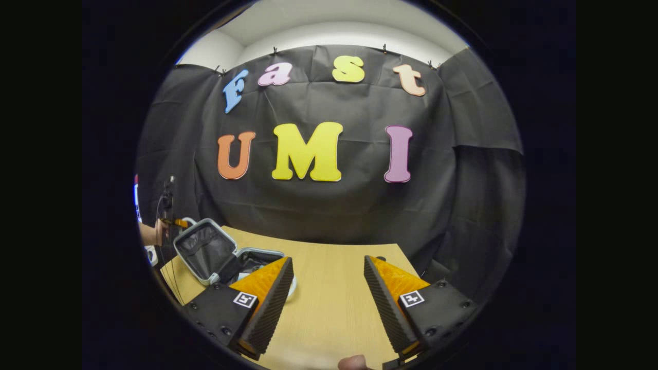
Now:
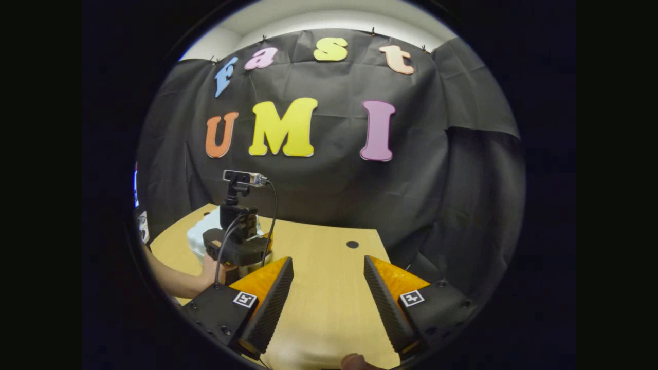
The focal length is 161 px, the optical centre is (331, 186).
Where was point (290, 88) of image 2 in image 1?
[312, 110]
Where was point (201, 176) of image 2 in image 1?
[214, 196]
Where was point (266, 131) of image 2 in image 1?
[290, 155]
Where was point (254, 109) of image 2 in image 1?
[275, 130]
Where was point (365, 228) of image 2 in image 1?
[387, 243]
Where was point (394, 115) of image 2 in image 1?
[411, 139]
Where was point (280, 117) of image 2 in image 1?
[306, 141]
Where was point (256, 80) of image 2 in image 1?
[273, 99]
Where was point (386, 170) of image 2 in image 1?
[405, 190]
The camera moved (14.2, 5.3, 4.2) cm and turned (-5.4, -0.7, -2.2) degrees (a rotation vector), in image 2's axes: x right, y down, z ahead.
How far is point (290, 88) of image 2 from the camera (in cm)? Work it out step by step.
Same point in image 1: (312, 110)
Lens distortion: too large to triangulate
Depth ≈ 68.3 cm
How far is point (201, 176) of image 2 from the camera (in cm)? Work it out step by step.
Same point in image 1: (214, 196)
Lens distortion: too large to triangulate
Depth ≈ 88.4 cm
